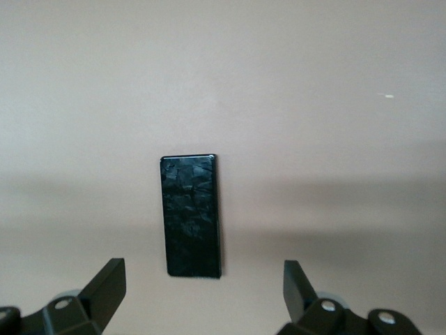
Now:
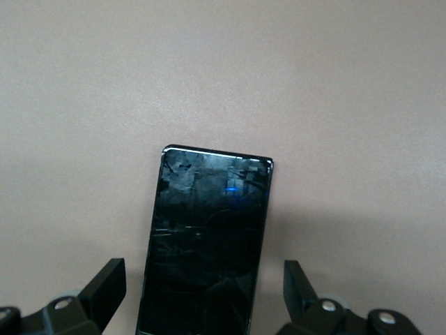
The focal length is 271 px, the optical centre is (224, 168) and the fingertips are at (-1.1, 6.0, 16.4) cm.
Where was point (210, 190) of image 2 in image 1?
[186, 175]
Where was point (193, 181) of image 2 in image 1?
[177, 172]
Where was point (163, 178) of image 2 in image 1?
[162, 174]
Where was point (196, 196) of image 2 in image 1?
[179, 180]
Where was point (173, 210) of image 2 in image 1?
[170, 189]
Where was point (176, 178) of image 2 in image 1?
[168, 173]
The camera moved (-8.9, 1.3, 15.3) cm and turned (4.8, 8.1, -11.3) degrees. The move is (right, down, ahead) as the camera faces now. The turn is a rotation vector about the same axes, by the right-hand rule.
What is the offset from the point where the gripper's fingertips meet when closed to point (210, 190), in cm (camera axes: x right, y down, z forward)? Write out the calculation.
Match in image 1: (186, 175)
Lens distortion: small
Without the rotation = (186, 175) rotated by (-4.8, -8.1, 11.3) degrees = (143, 187)
Disparity in x = 143 - 210 = -67 px
Pixels from centre = 143 - 224 = -81 px
Depth = (focal length * move right - pixels from centre * move ahead) / disparity = (271 * (-8.9) - (-81) * 15.3) / (-67) = (-2411.9 - (-1239.3)) / (-67) = -1172.6 / (-67) = 17.5 cm
Right of the camera = (x - centre x) * depth / focal length = (210 - 224) * 17.5 / 271 = -0.9 cm
Down from the camera = (y - centre y) * depth / focal length = (190 - 168) * 17.5 / 271 = 1.4 cm
Offset = (right, down, depth) - fingertips = (-0.9, 1.4, 17.5) - (-1.1, 6.0, 16.4) = (0.2, -4.6, 1.1) cm
Would the fingertips close on that exact spot? no
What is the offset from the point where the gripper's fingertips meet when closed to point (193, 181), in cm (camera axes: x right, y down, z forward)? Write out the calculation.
Match in image 1: (177, 172)
Lens distortion: small
Without the rotation = (177, 172) rotated by (-4.8, -8.1, 11.3) degrees = (134, 182)
Disparity in x = 134 - 193 = -59 px
Pixels from centre = 134 - 224 = -90 px
Depth = (focal length * move right - pixels from centre * move ahead) / disparity = (271 * (-8.9) - (-90) * 15.3) / (-59) = (-2411.9 - (-1377)) / (-59) = -1034.9 / (-59) = 17.5 cm
Right of the camera = (x - centre x) * depth / focal length = (193 - 224) * 17.5 / 271 = -2.0 cm
Down from the camera = (y - centre y) * depth / focal length = (181 - 168) * 17.5 / 271 = 0.8 cm
Offset = (right, down, depth) - fingertips = (-2.0, 0.8, 17.5) - (-1.1, 6.0, 16.4) = (-0.9, -5.2, 1.1) cm
Would the fingertips close on that exact spot? no
